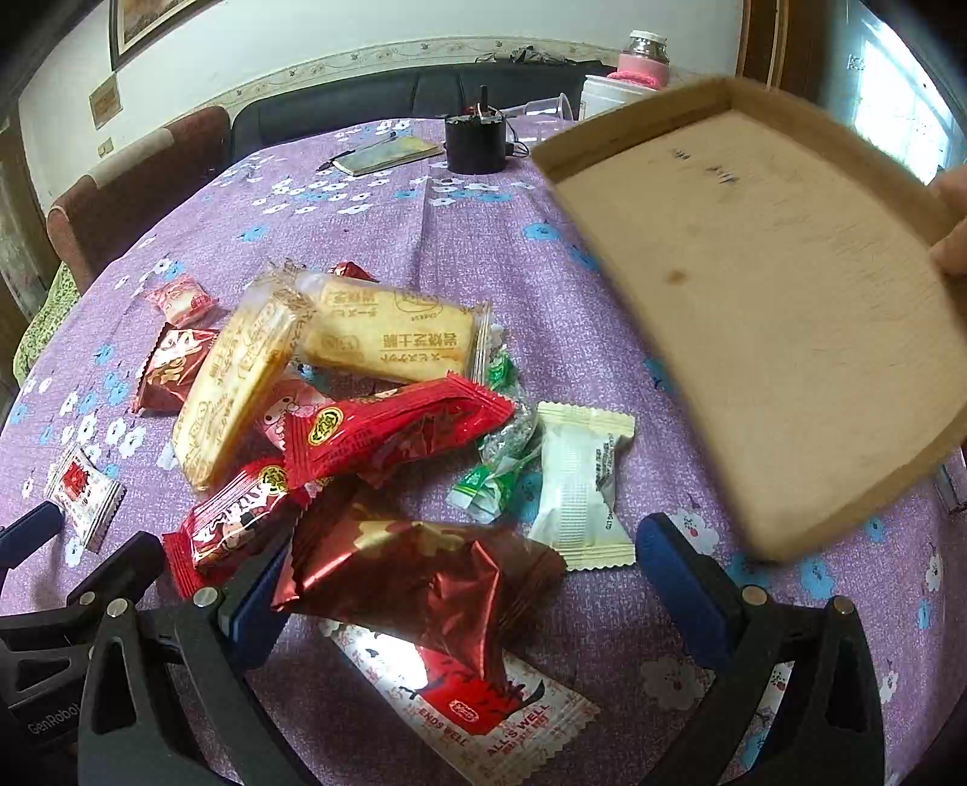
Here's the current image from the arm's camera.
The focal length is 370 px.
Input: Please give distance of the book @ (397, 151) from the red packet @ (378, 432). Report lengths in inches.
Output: Best guess: 15.0 in.
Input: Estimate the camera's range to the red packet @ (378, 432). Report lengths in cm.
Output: 10.1 cm from the camera.
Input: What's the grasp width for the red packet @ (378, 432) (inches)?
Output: That'd be about 0.9 in.
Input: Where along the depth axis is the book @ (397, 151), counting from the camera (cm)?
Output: It's 33.8 cm away.
